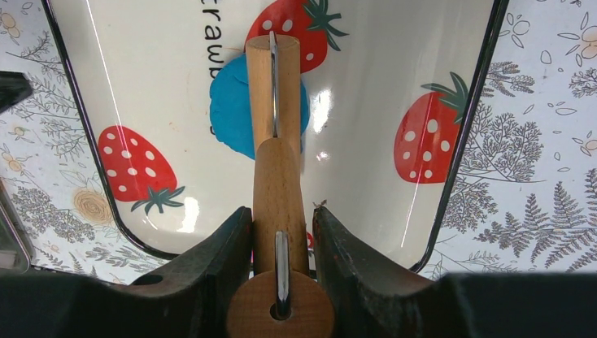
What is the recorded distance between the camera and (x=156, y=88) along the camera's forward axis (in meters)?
0.247

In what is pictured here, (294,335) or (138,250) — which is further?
(138,250)

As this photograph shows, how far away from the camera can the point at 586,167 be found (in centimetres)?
23.9

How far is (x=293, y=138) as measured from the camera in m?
0.206

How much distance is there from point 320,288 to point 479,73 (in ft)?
0.603

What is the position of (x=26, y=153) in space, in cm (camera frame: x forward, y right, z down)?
(29.4, -23.7, -1.4)

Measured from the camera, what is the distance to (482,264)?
0.296 m

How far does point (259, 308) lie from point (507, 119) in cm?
21.1

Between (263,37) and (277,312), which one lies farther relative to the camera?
(263,37)

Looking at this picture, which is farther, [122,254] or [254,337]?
[122,254]

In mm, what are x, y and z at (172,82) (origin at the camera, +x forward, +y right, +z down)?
(242, -88, -61)

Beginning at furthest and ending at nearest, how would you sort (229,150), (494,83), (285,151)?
(229,150) → (494,83) → (285,151)

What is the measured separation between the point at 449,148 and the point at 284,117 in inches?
4.72

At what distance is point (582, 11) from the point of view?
193 millimetres

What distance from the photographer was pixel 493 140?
0.238 m

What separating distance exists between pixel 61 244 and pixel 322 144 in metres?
0.299

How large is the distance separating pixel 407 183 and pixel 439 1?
123 millimetres

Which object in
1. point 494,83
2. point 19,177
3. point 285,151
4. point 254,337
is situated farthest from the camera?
point 19,177

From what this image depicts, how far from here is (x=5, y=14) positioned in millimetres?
232

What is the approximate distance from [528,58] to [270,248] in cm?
19.0

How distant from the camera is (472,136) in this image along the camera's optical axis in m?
0.239

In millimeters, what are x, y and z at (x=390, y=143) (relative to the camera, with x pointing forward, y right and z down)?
(248, 64, -18)

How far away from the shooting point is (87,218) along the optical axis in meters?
0.328
